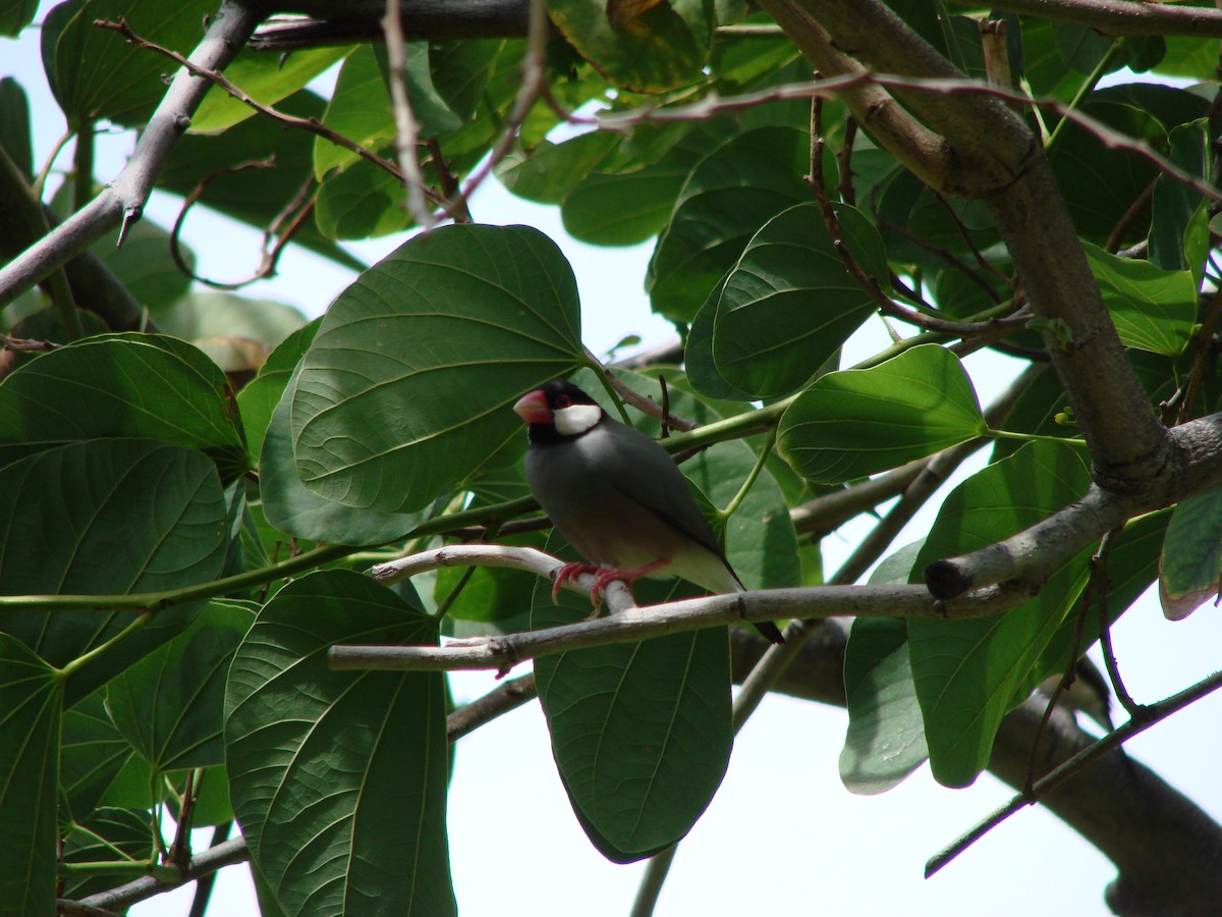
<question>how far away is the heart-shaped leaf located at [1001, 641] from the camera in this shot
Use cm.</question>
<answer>It's 61.1 cm away.</answer>
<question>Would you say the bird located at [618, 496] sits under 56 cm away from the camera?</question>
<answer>No</answer>
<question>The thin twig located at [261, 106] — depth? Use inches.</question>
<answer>The thin twig located at [261, 106] sits about 27.9 in away.</answer>
